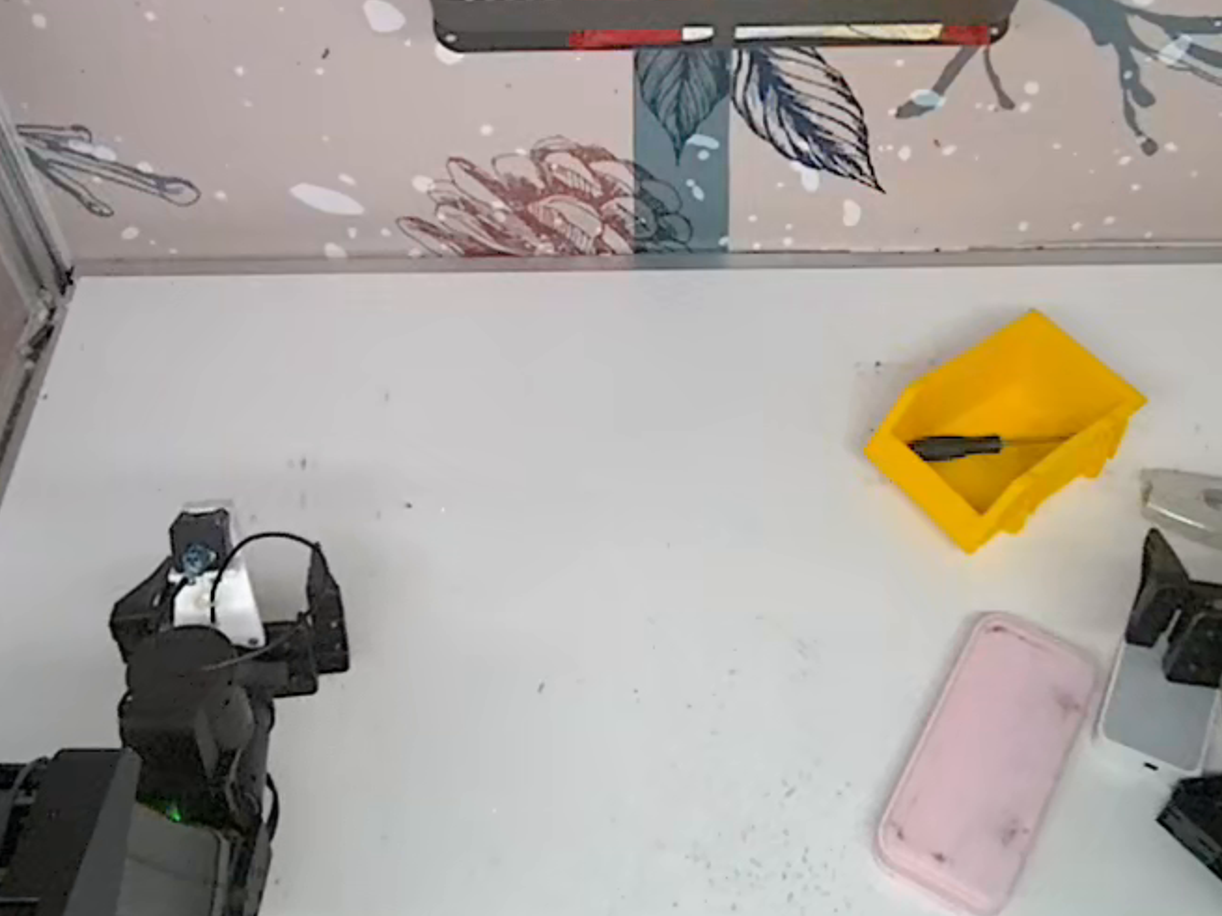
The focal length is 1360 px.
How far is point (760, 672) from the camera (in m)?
0.97
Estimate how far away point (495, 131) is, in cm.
118.0
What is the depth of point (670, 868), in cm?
88.7
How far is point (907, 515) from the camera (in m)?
1.05
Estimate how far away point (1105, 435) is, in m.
1.02
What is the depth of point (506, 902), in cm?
87.0
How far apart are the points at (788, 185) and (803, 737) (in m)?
0.51
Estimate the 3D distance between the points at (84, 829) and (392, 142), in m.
0.77
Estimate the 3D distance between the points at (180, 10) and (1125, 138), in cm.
80.9
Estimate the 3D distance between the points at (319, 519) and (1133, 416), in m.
0.63
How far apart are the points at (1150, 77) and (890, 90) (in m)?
0.22
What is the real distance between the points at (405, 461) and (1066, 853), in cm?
56.1
